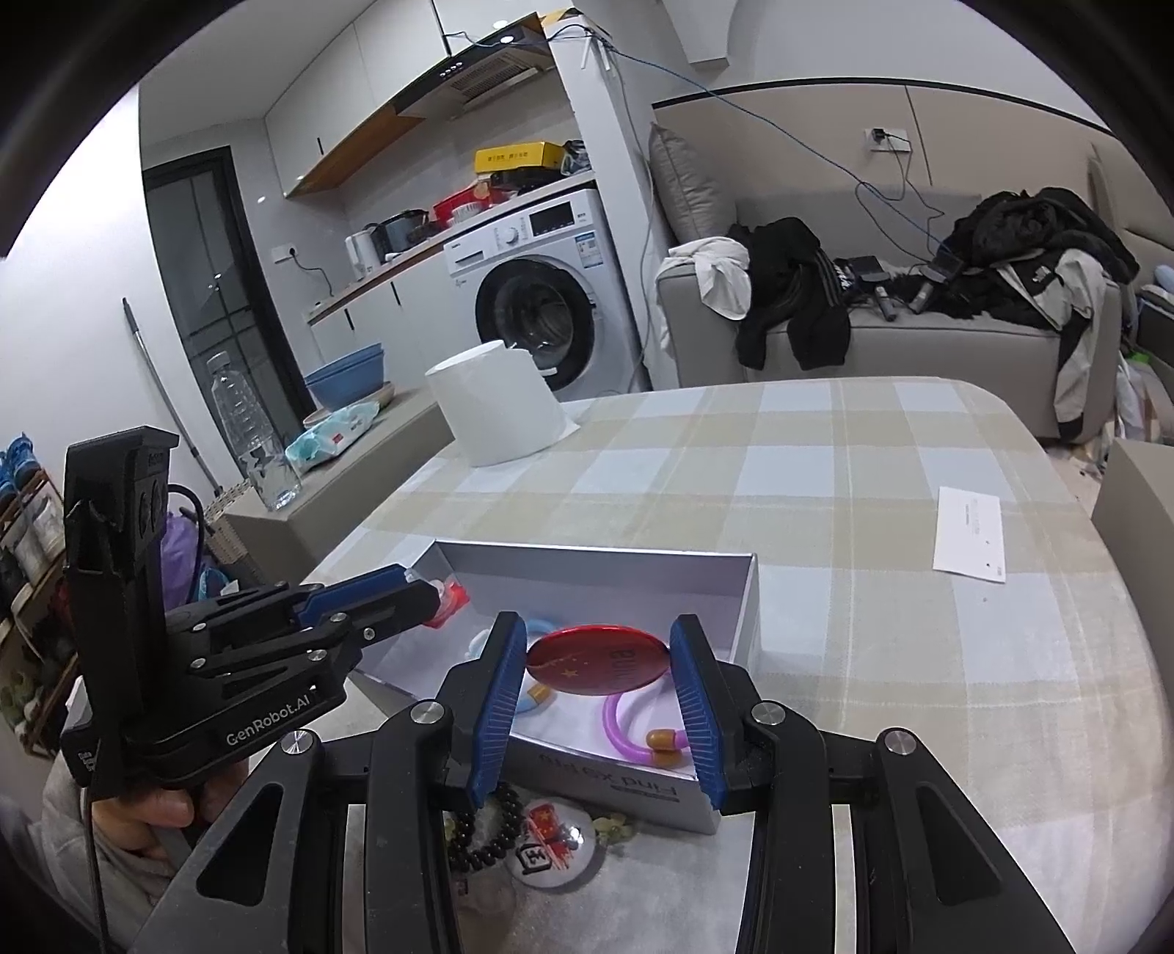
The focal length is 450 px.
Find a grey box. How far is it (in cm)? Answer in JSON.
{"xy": [560, 750], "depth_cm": 12.3}
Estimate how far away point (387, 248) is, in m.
1.552
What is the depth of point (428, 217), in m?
1.578
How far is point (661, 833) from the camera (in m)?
0.144
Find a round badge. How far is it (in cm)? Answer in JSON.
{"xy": [552, 853], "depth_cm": 14.1}
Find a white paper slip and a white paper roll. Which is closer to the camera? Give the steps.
White paper slip: at (968, 548), depth: about 20.4 cm
White paper roll: at (491, 392), depth: about 45.4 cm
Compare the depths: 20.4 < 45.4
Closer to the camera: white paper slip
